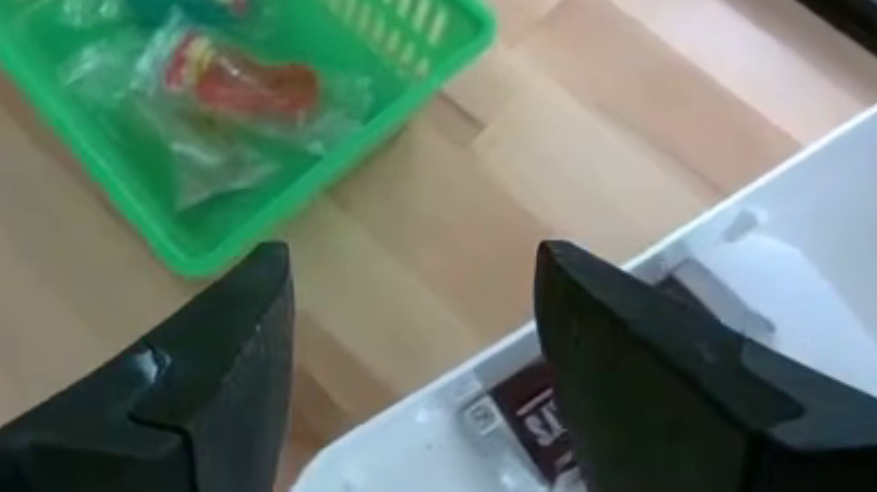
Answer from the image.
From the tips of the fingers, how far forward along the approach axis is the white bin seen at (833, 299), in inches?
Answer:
4.4
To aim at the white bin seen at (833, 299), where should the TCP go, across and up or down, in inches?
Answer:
5.4 right and 2.8 down
